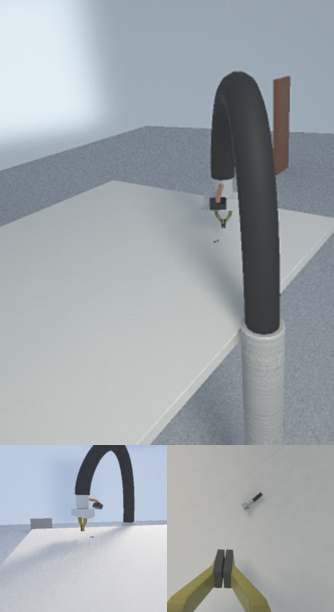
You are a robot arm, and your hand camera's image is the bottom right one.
how far do the fingers have to go forward to get to the bolt
Give it in centimeters. Return JSON.
Answer:
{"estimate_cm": 2.8}
Before approaching the bolt, how far must I move horizontally and vertically to be lined up? Give it in centimeters. Return JSON. Positive means right and down.
Answer:
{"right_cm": 2.1, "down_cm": -3.7}
